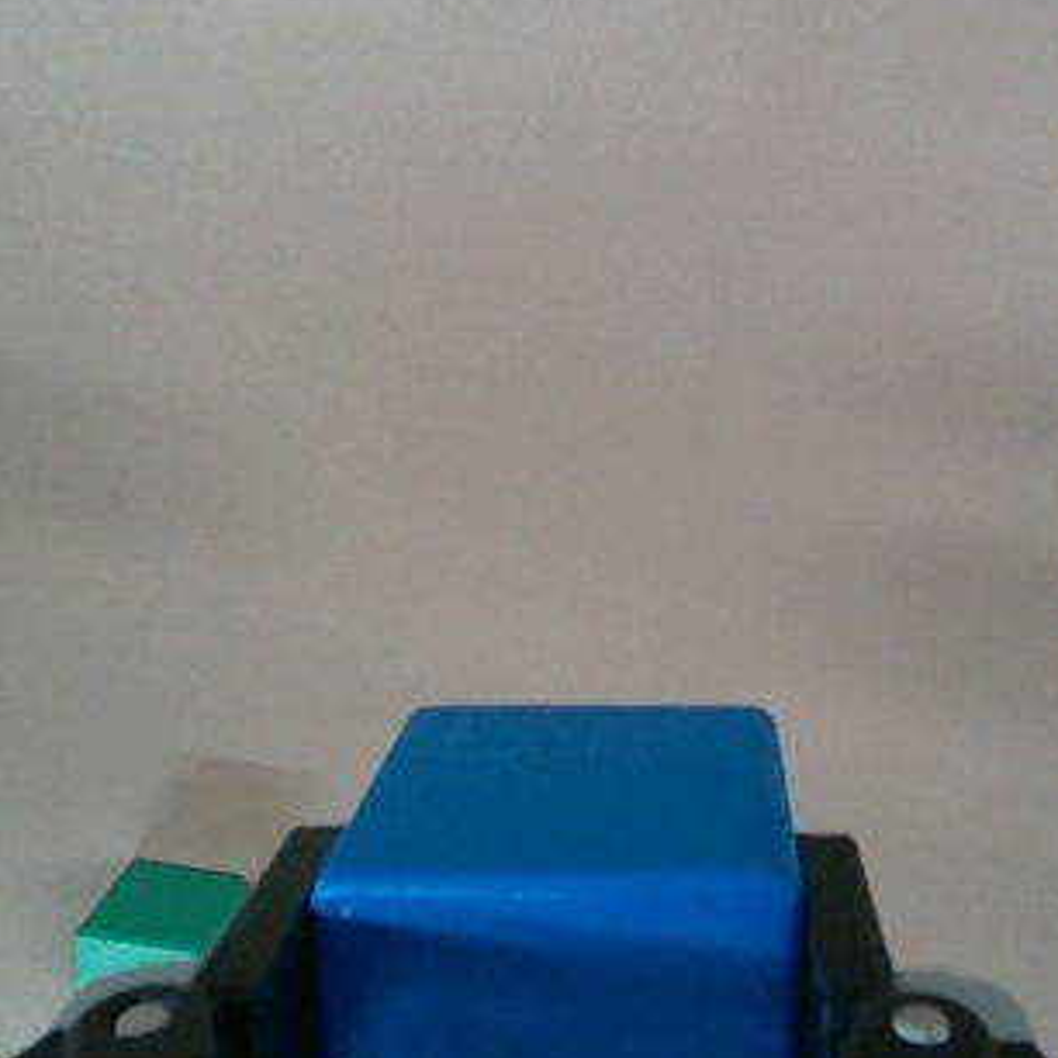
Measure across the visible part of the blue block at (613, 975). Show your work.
Real span ≈ 4.7 cm
Opposite edges: (319, 975), (800, 975)
Apparent span = 800 − 319 = 481 px
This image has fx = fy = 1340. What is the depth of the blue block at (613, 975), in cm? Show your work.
Distance = focal length × real span ÷ apparent span = 1340 × 4.7 ÷ 481 = 13.1 cm
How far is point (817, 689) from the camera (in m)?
0.502
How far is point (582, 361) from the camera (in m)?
0.474
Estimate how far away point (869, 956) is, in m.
0.128
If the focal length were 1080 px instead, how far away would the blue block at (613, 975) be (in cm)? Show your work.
Distance = focal length × real span ÷ apparent span = 1080 × 4.7 ÷ 481 = 10.6 cm
